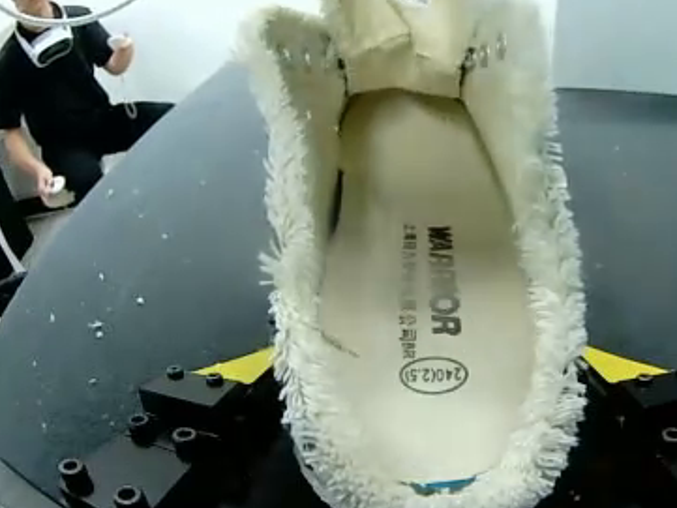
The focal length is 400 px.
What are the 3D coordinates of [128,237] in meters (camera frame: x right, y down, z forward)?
(-0.126, -0.006, 0.211)

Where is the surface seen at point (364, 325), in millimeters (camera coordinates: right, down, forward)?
(7, 20, 111)

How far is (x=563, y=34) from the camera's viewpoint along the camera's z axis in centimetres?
27.1

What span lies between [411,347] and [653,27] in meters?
0.384

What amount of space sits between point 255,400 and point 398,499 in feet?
0.134

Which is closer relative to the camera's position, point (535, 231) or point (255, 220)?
point (535, 231)

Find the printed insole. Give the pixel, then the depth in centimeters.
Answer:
(421, 276), 11.8 centimeters

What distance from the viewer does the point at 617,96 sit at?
0.919ft

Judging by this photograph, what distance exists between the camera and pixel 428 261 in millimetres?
121

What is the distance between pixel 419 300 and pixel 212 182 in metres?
0.177

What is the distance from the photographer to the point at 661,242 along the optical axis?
0.138m

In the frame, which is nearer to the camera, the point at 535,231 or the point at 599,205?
the point at 535,231

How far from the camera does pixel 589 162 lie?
0.656ft

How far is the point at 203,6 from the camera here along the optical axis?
1.297 m

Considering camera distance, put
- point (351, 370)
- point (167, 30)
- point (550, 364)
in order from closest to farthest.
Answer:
1. point (550, 364)
2. point (351, 370)
3. point (167, 30)

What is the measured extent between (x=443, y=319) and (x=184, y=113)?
1.214ft

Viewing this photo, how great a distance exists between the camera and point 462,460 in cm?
7.4

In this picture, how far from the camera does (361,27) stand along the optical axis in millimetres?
150
